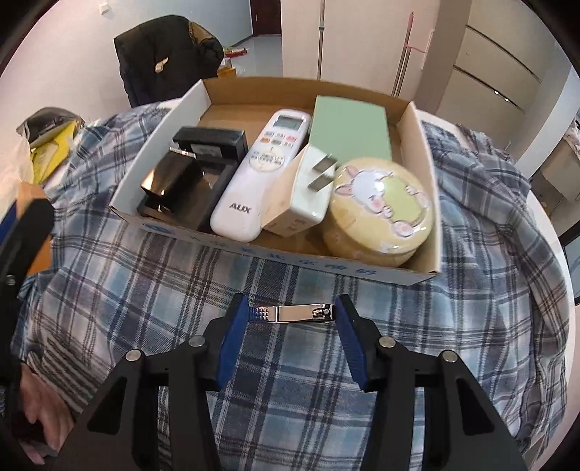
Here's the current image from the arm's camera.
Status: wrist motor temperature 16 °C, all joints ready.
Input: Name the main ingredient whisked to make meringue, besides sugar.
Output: Egg whites
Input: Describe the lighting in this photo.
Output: Bright and even
Input: Which is closer to the camera if you compare the box near [417, 275] and point [123, 296]? Tell me briefly.
Output: It looks like the box near [417, 275] is nearer.
Input: How far back from the lens is the nail clipper near [292, 313] in cm? Tell me briefly.
Output: The nail clipper near [292, 313] sits about 12.6 cm away.
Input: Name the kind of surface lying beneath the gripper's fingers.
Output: Dark checked fabric
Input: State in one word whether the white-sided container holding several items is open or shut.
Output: Open
Input: Out of point [367, 106] and point [211, 315], which is closer in? Tell me briefly.
Output: I'd say point [211, 315].
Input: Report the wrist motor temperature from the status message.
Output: The wrist motor temperature is 16 °C.
Input: How far away does point [327, 259] sit from the point where this was shot in cm? Tell me briefly.
Output: I'd estimate 11.9 cm.
